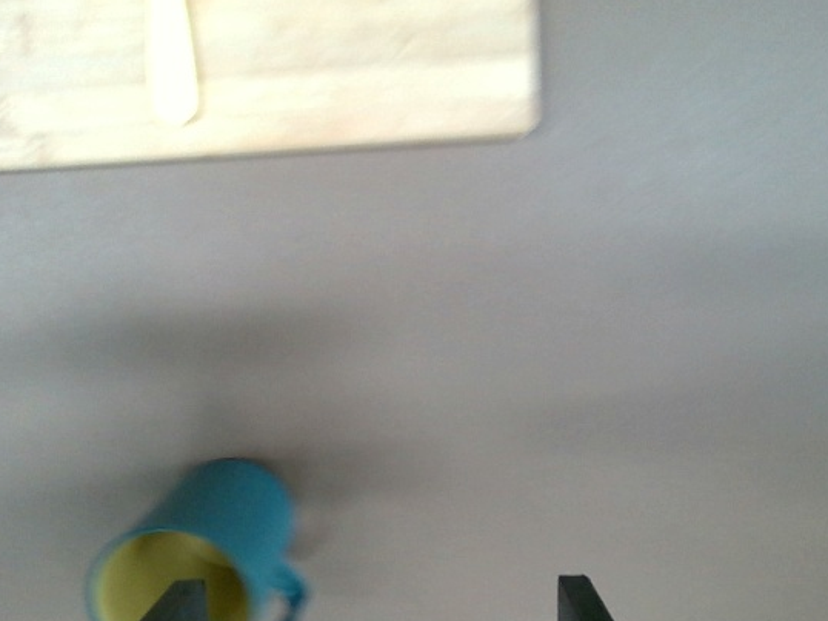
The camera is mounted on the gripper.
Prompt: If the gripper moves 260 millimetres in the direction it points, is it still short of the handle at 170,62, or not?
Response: no

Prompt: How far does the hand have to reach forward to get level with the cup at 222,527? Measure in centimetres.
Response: about 12.3 centimetres

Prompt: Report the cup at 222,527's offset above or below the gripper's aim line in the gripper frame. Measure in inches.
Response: 1.2 inches down

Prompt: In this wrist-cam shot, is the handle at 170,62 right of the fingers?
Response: no

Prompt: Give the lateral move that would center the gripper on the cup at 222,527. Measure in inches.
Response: 3.4 inches left

